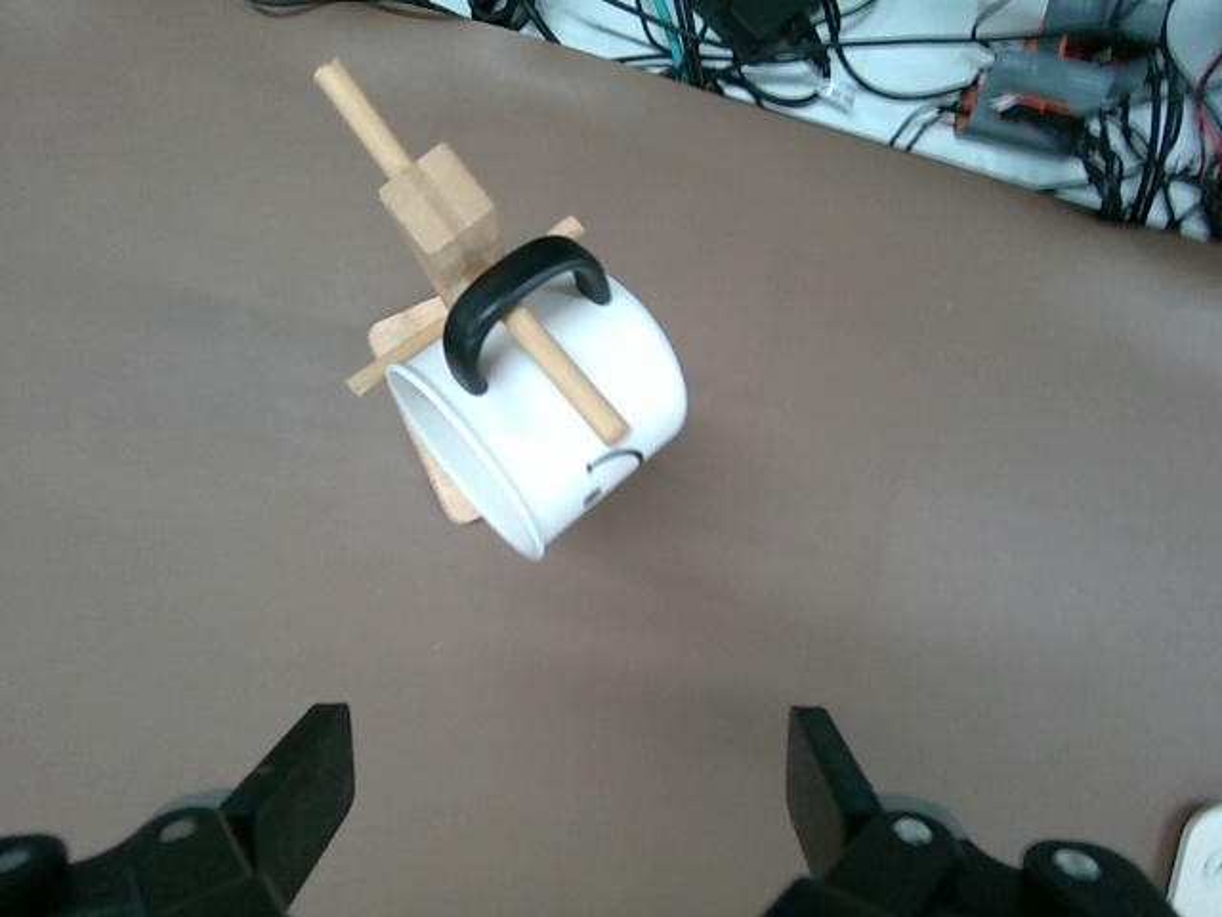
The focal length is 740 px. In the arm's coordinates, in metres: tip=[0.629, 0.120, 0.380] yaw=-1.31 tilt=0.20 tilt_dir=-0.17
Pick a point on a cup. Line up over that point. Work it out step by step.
Cup: at (564, 430)
Where the gripper would land: (562, 599)
Error right in the picture ≈ 0.001 m
Error up in the picture ≈ 0.084 m
Picture right, in the arm's axes = (cos(yaw), sin(yaw)) = (cos(-1.31), sin(-1.31)) = (0.258, -0.966)
Picture up, in the arm's axes = (-sin(yaw), cos(yaw)) = (0.966, 0.258)
Move = error right × picture right + error up × picture up = 0.001 × (0.258, -0.966) + 0.084 × (0.966, 0.258) = (0.081, 0.021) m
New position = tip + move = (0.629, 0.120) + (0.081, 0.021) = (0.710, 0.141) m
Distance to move = √(0.081² + 0.021²) = 0.084 m
Lined up to begin with (within 0.02 m)? 0.084 ≥ 0.02, so no
